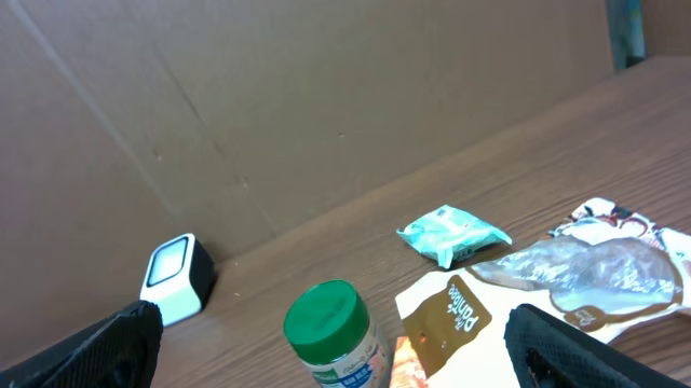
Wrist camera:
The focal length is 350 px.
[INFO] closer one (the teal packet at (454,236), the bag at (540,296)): bag
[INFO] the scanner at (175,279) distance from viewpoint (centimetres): 53.5
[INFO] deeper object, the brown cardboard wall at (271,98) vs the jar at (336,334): brown cardboard wall
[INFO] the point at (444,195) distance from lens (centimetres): 50.8
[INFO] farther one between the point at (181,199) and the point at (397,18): point at (181,199)
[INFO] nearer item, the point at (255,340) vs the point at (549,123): point at (255,340)
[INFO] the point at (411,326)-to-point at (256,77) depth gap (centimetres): 26.0
